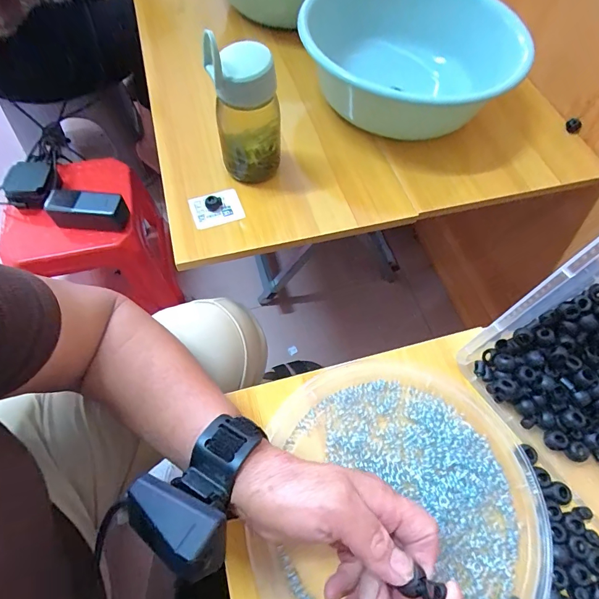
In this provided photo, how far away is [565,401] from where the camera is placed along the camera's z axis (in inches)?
13.30

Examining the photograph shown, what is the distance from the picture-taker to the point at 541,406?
34.6 centimetres

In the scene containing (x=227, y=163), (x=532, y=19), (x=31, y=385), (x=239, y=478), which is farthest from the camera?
(x=532, y=19)

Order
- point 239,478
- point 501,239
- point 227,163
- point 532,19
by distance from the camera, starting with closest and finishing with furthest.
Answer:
1. point 239,478
2. point 227,163
3. point 532,19
4. point 501,239

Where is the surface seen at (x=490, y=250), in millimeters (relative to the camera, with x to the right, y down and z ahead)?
(465, -120, 925)

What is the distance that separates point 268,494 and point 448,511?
0.170 m

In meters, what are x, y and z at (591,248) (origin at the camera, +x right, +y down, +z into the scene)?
(0.185, -0.032, 0.240)

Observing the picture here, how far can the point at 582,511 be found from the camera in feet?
1.033

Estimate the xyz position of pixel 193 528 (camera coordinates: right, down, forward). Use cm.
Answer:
(-6.0, 13.0, 21.4)

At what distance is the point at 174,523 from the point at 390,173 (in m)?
0.520

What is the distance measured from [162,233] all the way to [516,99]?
2.834 ft

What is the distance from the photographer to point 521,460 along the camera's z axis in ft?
1.089

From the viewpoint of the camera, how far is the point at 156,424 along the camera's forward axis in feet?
0.936

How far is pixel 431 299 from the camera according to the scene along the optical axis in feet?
3.359

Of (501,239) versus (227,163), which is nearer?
(227,163)

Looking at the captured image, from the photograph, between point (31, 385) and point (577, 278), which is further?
point (577, 278)

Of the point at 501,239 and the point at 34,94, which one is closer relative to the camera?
the point at 34,94

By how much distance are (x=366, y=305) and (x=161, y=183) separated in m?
0.741

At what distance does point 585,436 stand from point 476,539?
136 mm

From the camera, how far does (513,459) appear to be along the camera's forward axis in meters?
0.332

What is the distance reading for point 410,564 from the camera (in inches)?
8.45

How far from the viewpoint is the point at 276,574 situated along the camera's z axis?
0.295 m

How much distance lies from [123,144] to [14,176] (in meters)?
0.396
